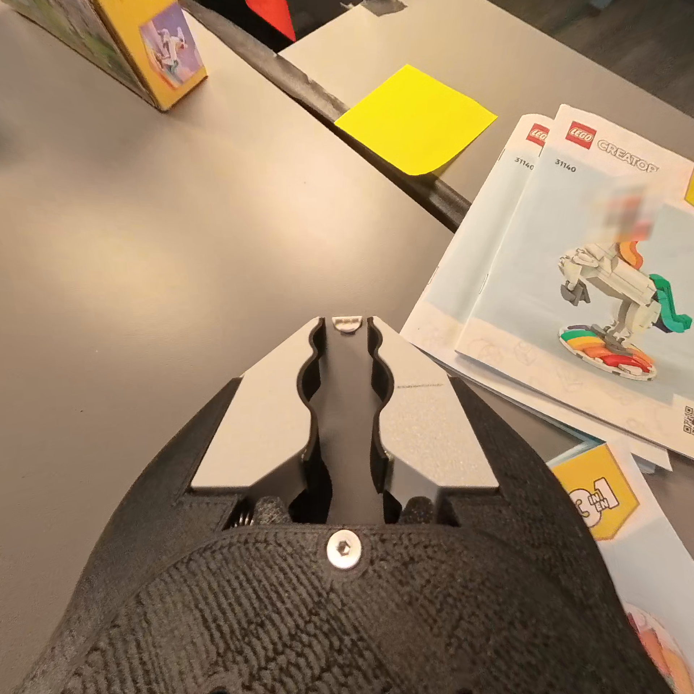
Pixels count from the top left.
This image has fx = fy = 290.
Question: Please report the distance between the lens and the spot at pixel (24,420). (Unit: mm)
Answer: The spot at pixel (24,420) lies at roughly 145 mm from the camera.

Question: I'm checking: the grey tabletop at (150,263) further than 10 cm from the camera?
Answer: Yes.

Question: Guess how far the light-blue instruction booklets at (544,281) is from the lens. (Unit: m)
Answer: The light-blue instruction booklets at (544,281) appears at a camera distance of 0.151 m.

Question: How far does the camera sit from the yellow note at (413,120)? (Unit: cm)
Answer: Along the camera's viewing axis, the yellow note at (413,120) is 19.4 cm out.

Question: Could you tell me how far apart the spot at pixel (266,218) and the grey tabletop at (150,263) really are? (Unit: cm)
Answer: As the crow flies, the spot at pixel (266,218) to the grey tabletop at (150,263) is 7.2 cm.

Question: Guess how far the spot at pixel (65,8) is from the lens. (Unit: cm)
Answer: The depth of the spot at pixel (65,8) is 17.4 cm.

